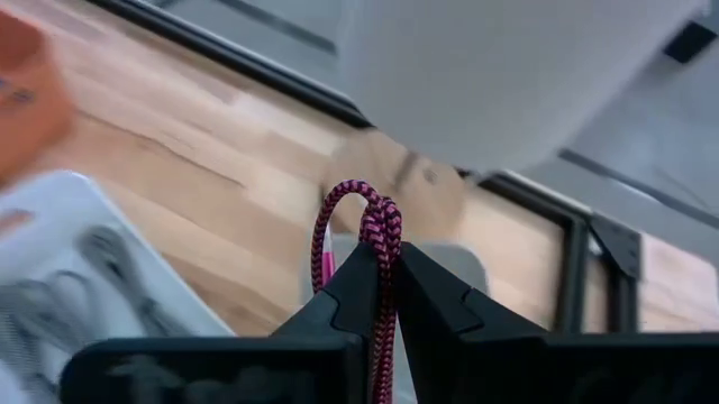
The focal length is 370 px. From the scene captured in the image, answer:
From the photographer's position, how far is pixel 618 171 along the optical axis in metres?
1.755

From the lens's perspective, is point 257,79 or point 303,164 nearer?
point 303,164

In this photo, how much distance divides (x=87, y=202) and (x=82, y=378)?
0.298 meters

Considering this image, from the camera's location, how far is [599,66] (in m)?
0.144

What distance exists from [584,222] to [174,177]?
1.405ft

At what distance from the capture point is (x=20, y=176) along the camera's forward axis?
0.324 metres

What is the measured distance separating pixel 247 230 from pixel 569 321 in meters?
0.310

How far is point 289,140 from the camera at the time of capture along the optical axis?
1.306 ft

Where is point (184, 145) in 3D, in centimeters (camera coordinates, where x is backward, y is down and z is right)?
(-37.2, -5.6, -17.7)

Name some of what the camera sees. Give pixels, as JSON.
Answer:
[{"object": "pink braided USB cable", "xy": [379, 229]}]

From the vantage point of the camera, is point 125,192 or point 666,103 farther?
point 666,103

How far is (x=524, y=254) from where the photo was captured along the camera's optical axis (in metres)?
0.383

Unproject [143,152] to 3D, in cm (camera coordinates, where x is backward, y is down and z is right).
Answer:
(-35.9, -4.7, -21.3)

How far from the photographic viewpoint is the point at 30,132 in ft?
1.033

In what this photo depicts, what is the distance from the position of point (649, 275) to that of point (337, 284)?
46.3 centimetres

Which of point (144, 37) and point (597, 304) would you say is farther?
point (144, 37)

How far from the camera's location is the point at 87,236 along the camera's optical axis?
296mm

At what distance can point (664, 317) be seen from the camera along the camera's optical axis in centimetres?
37.7
